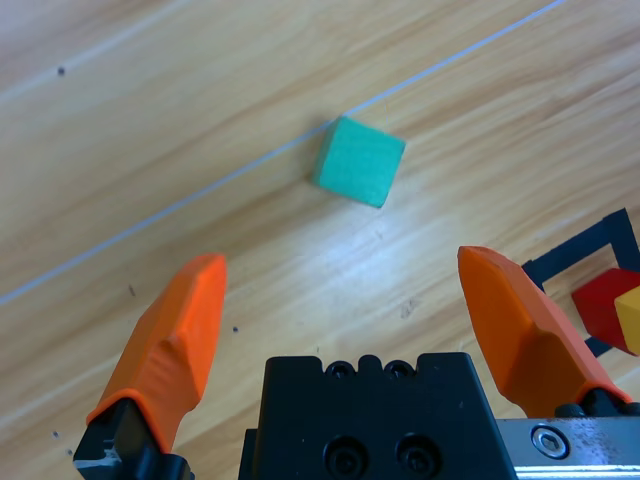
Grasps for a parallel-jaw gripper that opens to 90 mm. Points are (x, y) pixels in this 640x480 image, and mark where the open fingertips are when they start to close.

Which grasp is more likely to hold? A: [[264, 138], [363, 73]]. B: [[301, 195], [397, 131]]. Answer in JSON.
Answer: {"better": "B", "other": "slips"}

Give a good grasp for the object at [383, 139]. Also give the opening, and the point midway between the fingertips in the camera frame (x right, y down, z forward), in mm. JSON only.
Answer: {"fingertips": [[302, 147], [395, 182]], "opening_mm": 63, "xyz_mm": [19, -49, 246]}

